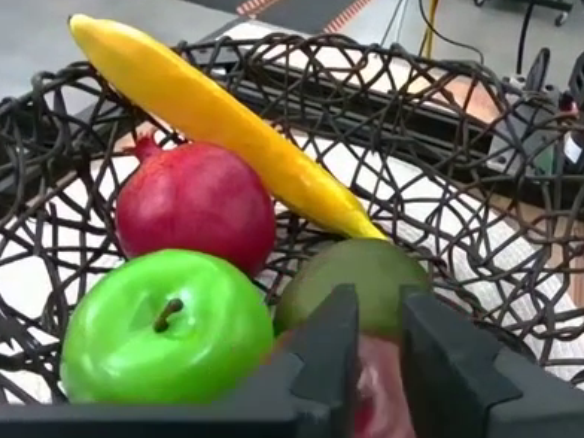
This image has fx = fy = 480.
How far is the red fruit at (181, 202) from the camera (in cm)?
23.4
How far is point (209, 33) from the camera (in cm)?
247.0
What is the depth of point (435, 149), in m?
0.39
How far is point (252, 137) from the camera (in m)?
0.27
